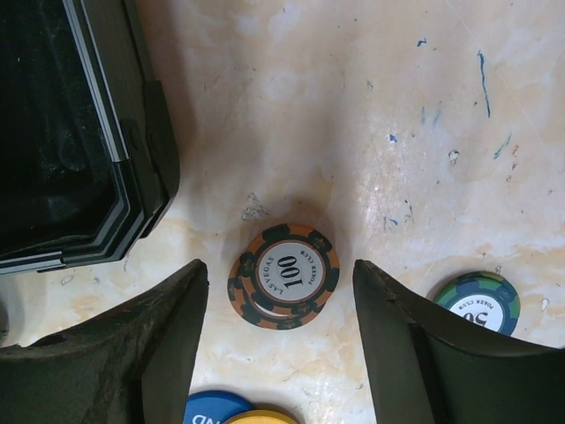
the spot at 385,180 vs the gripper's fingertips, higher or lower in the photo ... Higher.
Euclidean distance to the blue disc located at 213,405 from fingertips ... 8.6 centimetres.
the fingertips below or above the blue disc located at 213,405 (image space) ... Above.
